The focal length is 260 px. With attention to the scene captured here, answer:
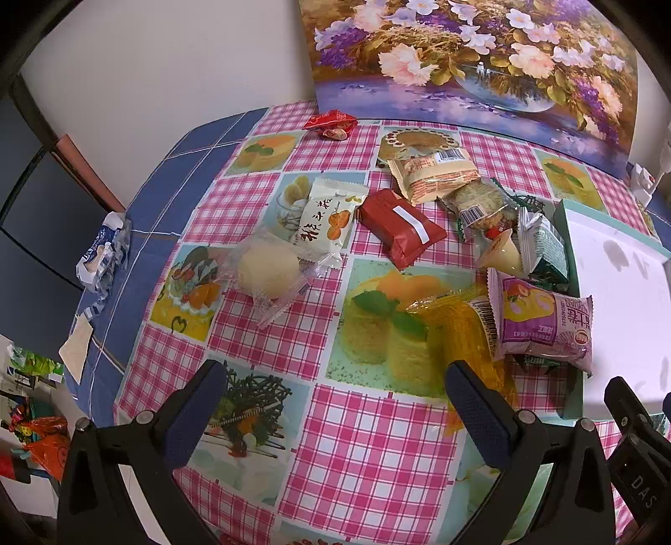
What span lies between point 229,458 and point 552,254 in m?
0.337

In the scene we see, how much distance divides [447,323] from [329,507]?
0.173 m

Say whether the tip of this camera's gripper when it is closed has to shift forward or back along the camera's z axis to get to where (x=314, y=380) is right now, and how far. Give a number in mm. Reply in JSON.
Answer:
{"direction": "forward", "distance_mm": 71}

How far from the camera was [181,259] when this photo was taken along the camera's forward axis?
0.993ft

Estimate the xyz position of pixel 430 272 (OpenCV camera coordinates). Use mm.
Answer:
(87, -14, 222)

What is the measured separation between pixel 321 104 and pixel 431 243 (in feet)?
1.042

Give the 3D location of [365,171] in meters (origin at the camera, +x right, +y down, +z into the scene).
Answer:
(0.038, -0.145, 0.296)

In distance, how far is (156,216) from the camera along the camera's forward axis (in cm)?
37.5

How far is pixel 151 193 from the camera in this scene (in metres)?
0.430

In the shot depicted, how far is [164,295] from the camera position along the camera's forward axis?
0.282 meters

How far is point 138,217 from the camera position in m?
0.401

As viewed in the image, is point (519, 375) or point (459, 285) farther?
point (459, 285)

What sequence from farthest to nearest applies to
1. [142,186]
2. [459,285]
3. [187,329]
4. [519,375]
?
[142,186] → [187,329] → [459,285] → [519,375]

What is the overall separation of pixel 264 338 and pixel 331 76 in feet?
1.306

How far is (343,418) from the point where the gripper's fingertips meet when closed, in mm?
86

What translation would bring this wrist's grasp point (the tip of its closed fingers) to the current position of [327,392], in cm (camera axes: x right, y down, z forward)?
(-0.5, 4.9, 6.5)

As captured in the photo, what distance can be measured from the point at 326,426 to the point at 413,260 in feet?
0.536

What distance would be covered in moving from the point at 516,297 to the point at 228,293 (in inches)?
10.31

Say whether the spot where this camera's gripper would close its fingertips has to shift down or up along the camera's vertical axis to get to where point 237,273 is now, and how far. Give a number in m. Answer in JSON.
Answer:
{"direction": "up", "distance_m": 0.048}

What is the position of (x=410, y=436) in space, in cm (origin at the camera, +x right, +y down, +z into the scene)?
(5.8, 11.3, 16.6)

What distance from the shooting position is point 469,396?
0.260 ft

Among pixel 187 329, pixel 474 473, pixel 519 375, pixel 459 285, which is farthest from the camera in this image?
pixel 187 329

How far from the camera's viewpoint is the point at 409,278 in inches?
8.81

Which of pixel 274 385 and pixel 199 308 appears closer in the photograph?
pixel 274 385

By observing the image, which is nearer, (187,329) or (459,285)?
(459,285)

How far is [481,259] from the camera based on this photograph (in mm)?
206

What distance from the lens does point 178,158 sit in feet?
1.540
